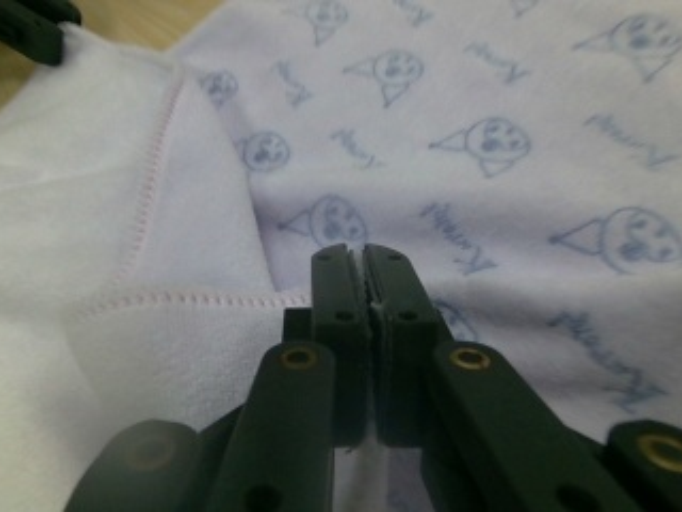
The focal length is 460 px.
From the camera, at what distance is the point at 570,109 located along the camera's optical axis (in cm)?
14.4

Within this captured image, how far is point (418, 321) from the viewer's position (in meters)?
0.078

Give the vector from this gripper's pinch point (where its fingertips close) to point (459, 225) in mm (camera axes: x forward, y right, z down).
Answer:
(16, 30, -17)

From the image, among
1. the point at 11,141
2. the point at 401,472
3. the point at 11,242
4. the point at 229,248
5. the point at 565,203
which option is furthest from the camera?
the point at 11,141

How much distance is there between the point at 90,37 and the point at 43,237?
12.8 cm

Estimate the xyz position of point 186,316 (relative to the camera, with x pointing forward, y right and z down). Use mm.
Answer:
(126, -43, 17)

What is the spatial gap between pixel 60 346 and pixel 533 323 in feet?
0.499

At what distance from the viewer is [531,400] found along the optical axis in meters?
0.062

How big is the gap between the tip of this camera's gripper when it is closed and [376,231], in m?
0.034

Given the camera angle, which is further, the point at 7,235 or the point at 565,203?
the point at 7,235

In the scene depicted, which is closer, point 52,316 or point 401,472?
point 401,472

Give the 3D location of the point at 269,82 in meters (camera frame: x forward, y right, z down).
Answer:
(0.195, -0.031, -0.074)

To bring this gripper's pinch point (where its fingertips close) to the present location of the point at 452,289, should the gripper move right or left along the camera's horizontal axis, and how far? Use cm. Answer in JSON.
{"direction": "right", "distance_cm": 2.5}

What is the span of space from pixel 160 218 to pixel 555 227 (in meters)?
0.129

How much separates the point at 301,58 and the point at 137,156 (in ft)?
0.265

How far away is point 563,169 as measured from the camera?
0.129 m

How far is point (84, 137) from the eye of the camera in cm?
20.7

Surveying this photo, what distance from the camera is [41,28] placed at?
228 mm

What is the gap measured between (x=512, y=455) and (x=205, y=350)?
0.087 m

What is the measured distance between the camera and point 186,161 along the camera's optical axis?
0.177 m

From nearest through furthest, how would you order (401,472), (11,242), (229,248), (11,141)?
1. (401,472)
2. (229,248)
3. (11,242)
4. (11,141)

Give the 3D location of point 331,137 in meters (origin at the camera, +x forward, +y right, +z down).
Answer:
(0.172, -0.004, -0.044)

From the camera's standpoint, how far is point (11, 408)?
0.148 metres

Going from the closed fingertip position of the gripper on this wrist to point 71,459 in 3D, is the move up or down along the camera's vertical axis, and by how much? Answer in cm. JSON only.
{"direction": "down", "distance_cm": 4.9}

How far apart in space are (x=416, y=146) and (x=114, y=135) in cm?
13.7

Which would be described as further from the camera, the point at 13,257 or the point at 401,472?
the point at 13,257

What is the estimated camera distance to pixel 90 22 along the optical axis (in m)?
0.269
